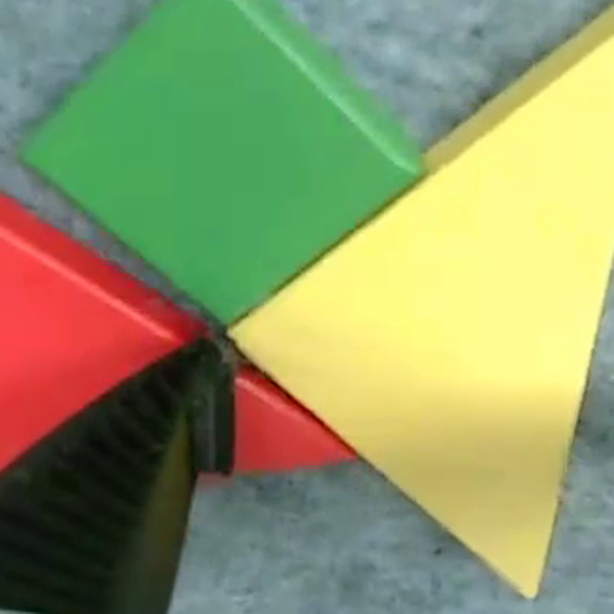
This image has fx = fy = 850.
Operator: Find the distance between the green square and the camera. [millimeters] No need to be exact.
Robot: About 98 mm
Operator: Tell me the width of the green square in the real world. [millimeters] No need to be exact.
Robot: About 35 mm
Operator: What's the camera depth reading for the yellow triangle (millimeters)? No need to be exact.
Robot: About 109 mm
